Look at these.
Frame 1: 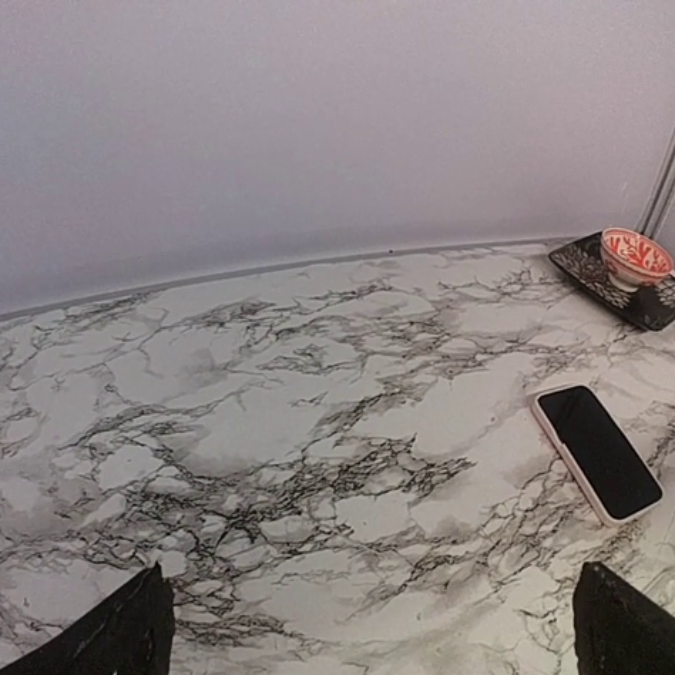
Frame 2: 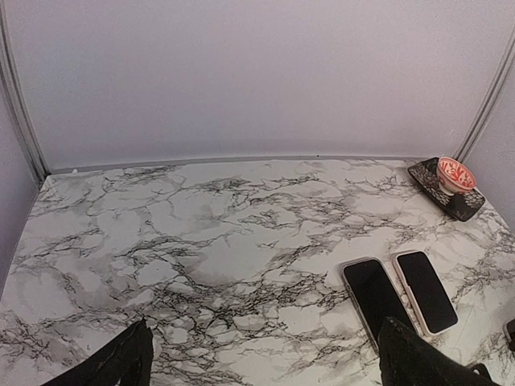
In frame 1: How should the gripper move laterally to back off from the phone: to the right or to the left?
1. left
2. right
1.

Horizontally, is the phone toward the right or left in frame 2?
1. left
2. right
2.

